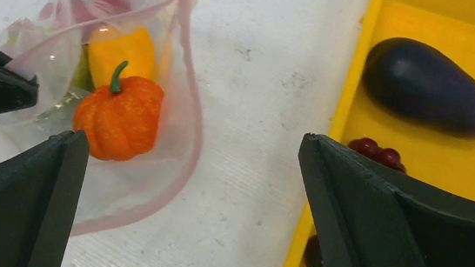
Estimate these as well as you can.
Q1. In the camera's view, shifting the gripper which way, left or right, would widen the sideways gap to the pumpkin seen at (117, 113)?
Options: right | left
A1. right

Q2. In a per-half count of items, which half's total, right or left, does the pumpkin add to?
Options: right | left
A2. left

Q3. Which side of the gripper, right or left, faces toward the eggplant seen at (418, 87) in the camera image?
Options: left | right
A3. right

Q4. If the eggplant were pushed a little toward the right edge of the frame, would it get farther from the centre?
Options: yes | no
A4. yes

